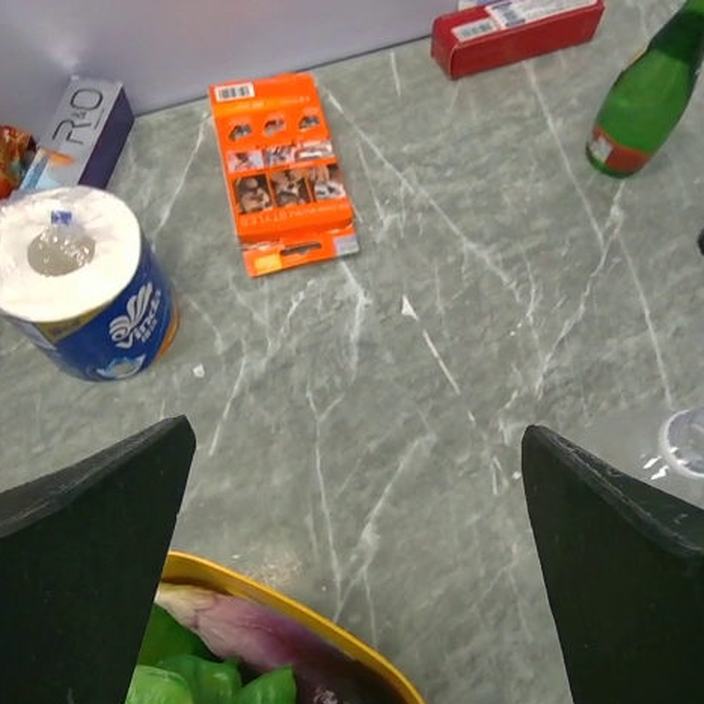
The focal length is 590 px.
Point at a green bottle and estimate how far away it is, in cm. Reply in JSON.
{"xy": [648, 97], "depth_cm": 50.0}
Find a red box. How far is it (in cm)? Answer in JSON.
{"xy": [478, 38], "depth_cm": 58.5}
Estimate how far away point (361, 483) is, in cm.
43.7
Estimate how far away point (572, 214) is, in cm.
55.5
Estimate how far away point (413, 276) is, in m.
0.512
